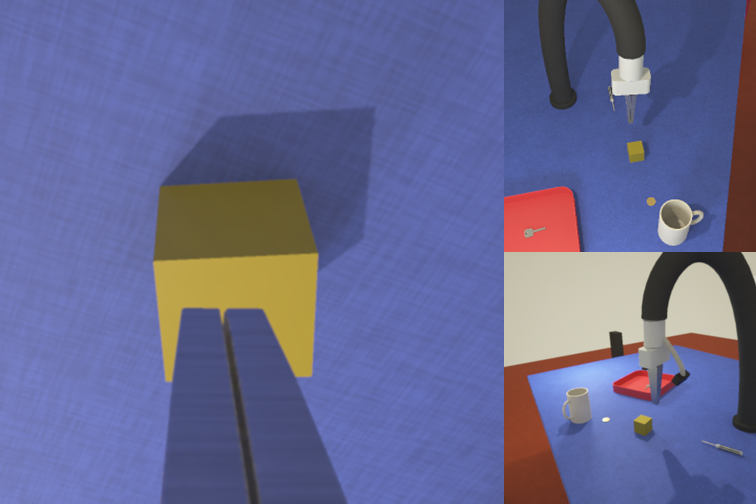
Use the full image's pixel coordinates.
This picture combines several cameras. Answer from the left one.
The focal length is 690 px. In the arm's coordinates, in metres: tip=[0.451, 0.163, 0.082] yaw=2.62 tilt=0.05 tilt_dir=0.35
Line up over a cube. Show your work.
Cube: pixel (237, 261)
Spot straight below the gripper: (206, 103)
Offset right in the picture: about 0.008 m
Offset up in the picture: about -0.026 m
Picture right, in the arm's axes = (cos(yaw), sin(yaw)) = (cos(2.62), sin(2.62)) = (-0.867, 0.498)
Picture up, in the arm's axes = (-sin(yaw), cos(yaw)) = (-0.498, -0.867)
Move = offset right * picture right + offset up * picture up = 0.008 * (-0.867, 0.498) + (-0.026) * (-0.498, -0.867) = (0.006, 0.027) m
New position = tip + move = (0.451, 0.163) + (0.006, 0.027) = (0.457, 0.190) m
Length of the move = sqrt(0.006^2 + 0.027^2) = 0.028 m
Lined up to begin with (within 0.02 m)? 0.028 >= 0.02, so no
